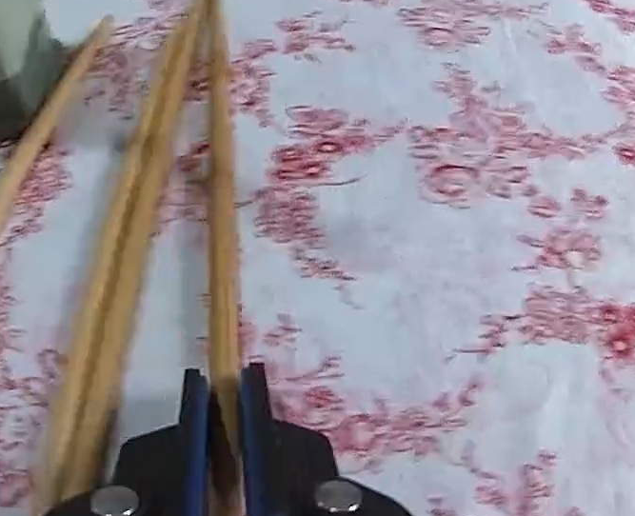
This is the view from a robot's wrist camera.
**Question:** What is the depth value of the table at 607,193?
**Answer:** 17.2 centimetres

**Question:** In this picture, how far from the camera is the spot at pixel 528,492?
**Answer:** 11.8 centimetres

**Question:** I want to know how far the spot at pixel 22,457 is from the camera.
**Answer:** 11.6 centimetres

